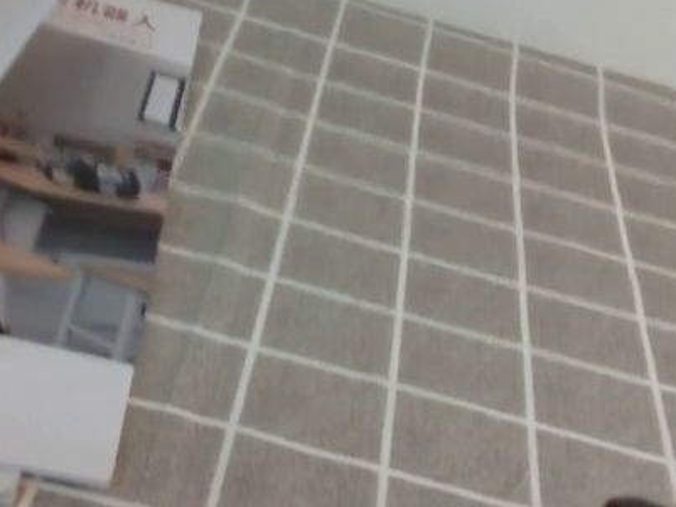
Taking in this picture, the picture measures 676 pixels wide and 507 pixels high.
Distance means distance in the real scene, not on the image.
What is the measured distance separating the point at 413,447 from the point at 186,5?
0.908 feet

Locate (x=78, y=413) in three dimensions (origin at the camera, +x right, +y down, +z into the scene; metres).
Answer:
(-0.074, 0.046, 0.287)

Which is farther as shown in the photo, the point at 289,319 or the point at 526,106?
the point at 526,106

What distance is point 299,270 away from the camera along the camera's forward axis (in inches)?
14.96

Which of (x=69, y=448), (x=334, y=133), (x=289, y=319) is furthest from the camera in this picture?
(x=334, y=133)

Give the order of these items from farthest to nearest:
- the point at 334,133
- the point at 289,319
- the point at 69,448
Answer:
the point at 334,133, the point at 289,319, the point at 69,448

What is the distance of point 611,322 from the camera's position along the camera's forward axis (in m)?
0.415

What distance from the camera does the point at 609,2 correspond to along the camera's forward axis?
0.571m

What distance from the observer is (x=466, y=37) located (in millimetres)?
577

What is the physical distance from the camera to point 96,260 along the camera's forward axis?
0.339 metres

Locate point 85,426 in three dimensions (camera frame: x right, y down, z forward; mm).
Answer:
(-71, 49, 284)

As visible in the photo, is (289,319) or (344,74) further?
(344,74)

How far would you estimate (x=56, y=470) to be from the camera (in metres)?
0.270

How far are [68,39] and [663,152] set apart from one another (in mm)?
302

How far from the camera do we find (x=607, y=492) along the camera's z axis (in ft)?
1.121

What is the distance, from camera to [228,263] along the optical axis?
1.215 ft

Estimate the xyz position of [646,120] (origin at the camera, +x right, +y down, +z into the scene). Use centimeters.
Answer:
(16.3, -7.0, 56.5)

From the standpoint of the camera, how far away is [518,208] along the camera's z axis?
460mm

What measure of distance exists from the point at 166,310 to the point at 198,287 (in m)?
0.018

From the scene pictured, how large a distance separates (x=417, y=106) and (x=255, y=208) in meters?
0.134

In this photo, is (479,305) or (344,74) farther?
(344,74)

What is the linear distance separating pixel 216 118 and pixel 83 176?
8.6cm

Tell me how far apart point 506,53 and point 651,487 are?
0.295m
